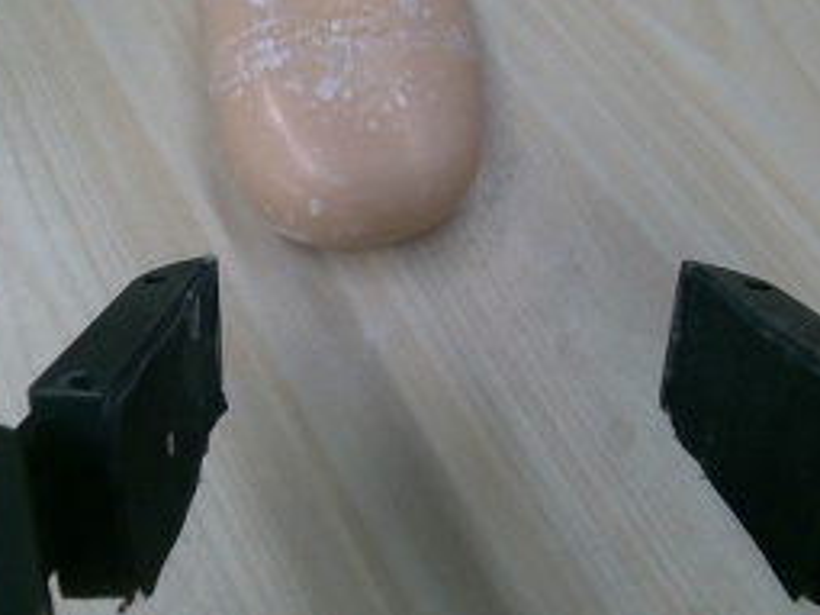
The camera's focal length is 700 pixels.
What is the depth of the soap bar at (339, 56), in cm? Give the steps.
Physical size: about 5.6 cm
Edges: (203, 69), (476, 44)
Size in the image = sqrt((476 - 203)^2 + (69 - 44)^2) = 274 px
Depth = focal length * physical size / size in the image = 700 * 5.6 / 274 = 14.3 cm
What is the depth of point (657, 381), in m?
0.147
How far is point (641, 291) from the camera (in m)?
0.153
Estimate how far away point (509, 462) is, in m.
0.141
